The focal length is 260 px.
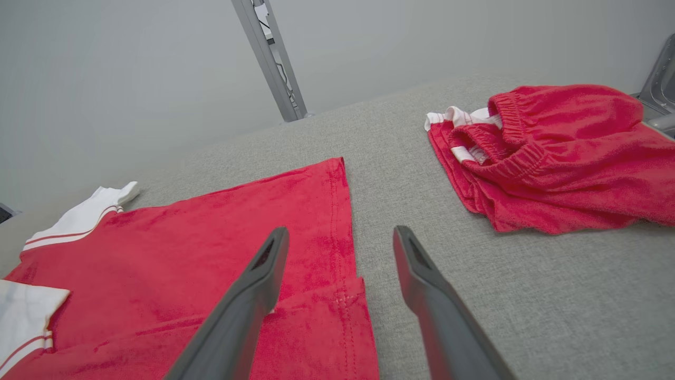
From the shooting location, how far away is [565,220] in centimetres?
17.1

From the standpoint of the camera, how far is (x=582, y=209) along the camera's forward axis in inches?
6.76

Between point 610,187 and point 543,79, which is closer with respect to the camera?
point 610,187

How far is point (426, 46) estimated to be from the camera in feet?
1.962

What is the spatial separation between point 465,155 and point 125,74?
758mm

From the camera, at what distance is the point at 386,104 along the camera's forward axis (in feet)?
1.227

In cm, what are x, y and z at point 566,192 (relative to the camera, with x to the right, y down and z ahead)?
(15.6, -1.2, 17.2)

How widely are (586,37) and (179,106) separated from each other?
1010mm

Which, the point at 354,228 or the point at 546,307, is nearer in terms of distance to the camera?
the point at 546,307

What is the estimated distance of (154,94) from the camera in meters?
0.629

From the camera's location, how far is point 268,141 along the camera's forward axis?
376mm

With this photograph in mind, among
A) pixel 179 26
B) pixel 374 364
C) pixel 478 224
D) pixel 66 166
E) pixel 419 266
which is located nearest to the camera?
pixel 419 266

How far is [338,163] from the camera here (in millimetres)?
269

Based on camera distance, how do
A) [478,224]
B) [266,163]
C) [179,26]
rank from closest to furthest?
[478,224]
[266,163]
[179,26]

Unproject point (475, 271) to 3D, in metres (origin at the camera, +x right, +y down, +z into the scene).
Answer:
(0.093, 0.041, 0.173)

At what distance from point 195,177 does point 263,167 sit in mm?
106

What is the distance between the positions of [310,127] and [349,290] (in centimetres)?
27.4

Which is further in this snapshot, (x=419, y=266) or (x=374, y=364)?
(x=374, y=364)

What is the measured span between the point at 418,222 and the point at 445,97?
0.733 ft

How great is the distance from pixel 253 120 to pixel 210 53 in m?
0.172

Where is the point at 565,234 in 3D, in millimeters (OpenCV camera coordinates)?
(159, 17, 176)

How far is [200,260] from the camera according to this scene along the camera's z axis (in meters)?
0.231

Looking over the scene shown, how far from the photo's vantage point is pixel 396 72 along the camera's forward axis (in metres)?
0.635
